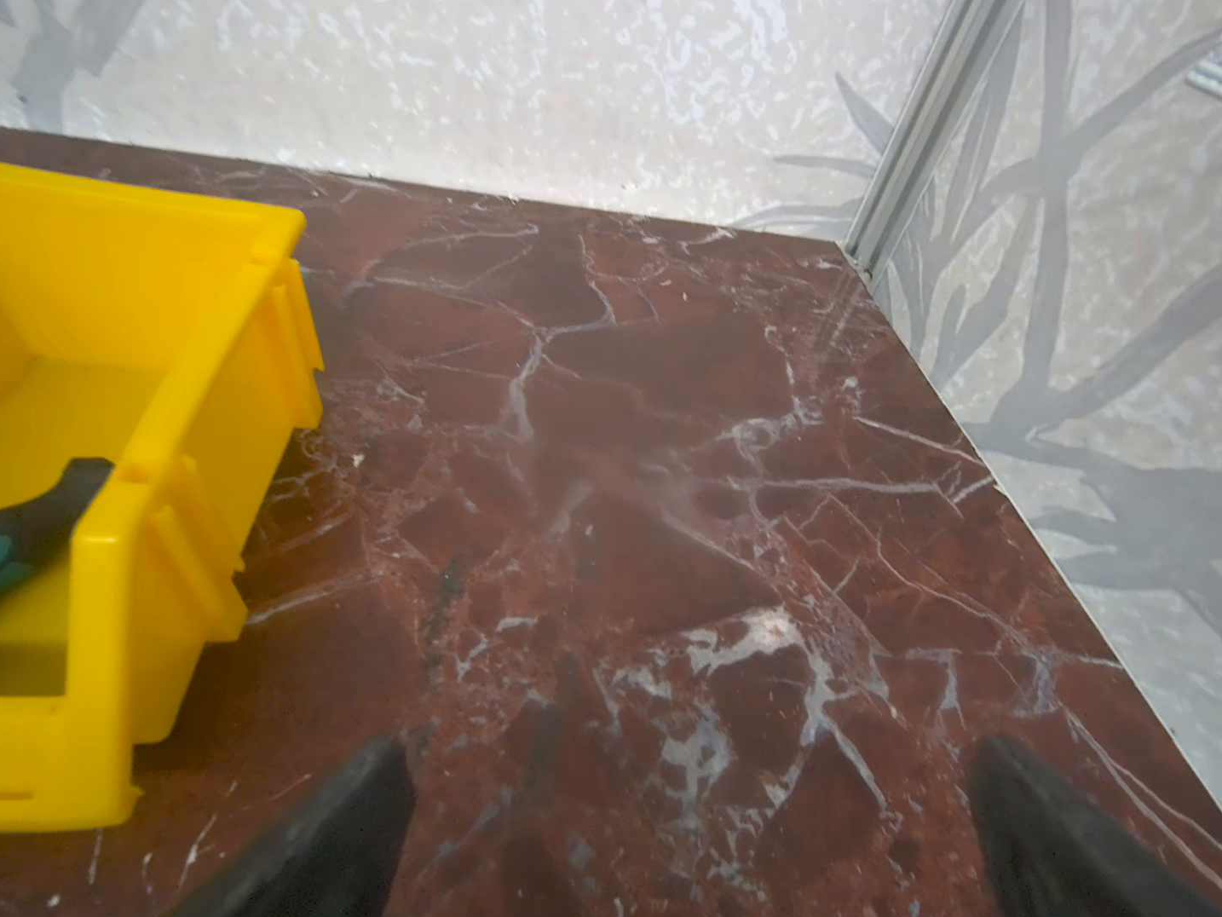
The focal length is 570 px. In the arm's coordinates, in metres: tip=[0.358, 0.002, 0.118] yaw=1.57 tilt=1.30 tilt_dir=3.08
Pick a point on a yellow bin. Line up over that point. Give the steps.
Yellow bin: at (100, 320)
Spot straight below the gripper: (616, 909)
Error right in the picture: about -0.226 m
Error up in the picture: about 0.157 m
Picture right, in the arm's axes = (cos(yaw), sin(yaw)) = (cos(1.57), sin(1.57)) = (0.001, 1.000)
Picture up, in the arm's axes = (-sin(yaw), cos(yaw)) = (-1.000, 0.001)
Move = error right * picture right + error up * picture up = -0.226 * (0.001, 1.000) + 0.157 * (-1.000, 0.001) = (-0.157, -0.226) m
New position = tip + move = (0.358, 0.002) + (-0.157, -0.226) = (0.201, -0.224) m
Distance to move = sqrt((-0.157)^2 + (-0.226)^2) = 0.275 m
Lined up before the move (within 0.02 m)? 0.275 >= 0.02, so no
